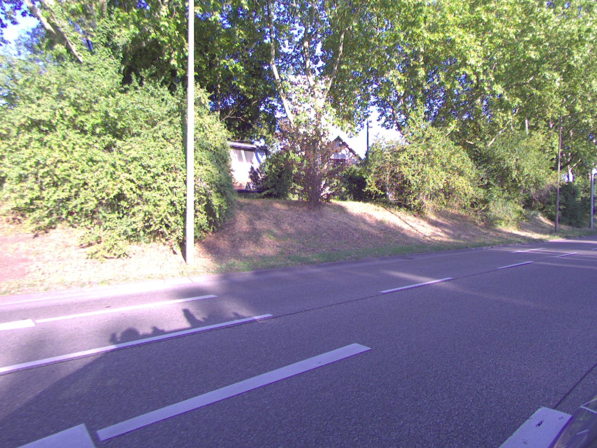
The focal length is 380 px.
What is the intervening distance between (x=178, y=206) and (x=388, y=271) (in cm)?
618

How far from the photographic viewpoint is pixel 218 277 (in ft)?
31.3

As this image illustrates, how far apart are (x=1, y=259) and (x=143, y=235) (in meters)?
3.65

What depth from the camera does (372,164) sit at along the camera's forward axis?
26469mm

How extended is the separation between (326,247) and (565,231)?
27847 mm

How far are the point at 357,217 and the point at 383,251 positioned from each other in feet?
19.8

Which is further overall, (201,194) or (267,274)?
(201,194)

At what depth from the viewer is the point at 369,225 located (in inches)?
791

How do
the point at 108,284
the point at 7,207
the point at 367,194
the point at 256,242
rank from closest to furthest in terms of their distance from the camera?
the point at 108,284 → the point at 7,207 → the point at 256,242 → the point at 367,194

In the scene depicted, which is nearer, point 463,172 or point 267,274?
point 267,274

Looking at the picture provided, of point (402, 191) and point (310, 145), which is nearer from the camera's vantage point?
point (310, 145)

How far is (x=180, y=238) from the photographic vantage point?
1275 centimetres

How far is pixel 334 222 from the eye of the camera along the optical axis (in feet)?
61.1

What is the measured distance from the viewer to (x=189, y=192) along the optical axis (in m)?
10.5

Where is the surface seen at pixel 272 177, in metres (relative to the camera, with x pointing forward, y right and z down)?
(23.40, -1.61, -2.80)

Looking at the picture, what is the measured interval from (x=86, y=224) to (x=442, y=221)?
20830 millimetres

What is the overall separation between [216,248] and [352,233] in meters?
7.49

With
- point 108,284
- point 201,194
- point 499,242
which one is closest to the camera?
point 108,284

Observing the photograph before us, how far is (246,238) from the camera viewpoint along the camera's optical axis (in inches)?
567

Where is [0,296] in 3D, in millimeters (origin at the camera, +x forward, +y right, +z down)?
(6663, -5351, 1253)

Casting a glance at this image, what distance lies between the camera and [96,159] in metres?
9.79

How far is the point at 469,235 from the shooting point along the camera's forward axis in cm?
2342

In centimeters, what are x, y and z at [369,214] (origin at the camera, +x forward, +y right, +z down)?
(2192, 407, -52)
